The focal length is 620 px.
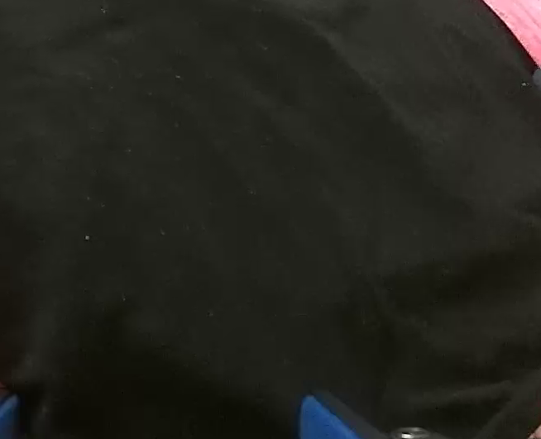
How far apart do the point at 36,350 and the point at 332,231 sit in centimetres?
11.4

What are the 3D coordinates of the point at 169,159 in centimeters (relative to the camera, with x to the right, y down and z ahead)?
(-3.3, -2.0, 20.1)

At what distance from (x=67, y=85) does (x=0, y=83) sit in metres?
0.02

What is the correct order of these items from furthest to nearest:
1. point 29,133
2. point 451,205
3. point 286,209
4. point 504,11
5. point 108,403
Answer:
point 504,11 > point 451,205 > point 286,209 > point 29,133 > point 108,403

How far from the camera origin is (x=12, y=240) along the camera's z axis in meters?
0.16

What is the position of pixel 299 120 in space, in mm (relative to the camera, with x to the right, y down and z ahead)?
(12, -39, 246)

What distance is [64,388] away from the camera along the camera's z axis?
144 mm

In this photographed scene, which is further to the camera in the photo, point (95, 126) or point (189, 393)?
point (95, 126)

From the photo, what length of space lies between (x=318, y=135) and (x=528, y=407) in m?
0.14

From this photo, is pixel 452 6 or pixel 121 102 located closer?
pixel 121 102

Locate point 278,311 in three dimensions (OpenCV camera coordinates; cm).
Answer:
(0.3, 2.8, 19.0)

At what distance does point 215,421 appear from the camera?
161mm

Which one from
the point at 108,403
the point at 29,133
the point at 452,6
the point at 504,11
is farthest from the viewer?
the point at 504,11

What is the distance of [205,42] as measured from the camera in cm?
24.5

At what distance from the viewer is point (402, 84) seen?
30.2 centimetres

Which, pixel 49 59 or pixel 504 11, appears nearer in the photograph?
pixel 49 59

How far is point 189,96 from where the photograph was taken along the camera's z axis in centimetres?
22.3

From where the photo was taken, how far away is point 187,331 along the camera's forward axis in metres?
0.17

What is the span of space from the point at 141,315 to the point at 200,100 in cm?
9.3

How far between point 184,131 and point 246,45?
0.215ft

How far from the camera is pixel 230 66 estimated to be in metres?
0.24

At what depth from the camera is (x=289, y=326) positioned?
0.19 meters

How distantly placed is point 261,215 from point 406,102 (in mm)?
122
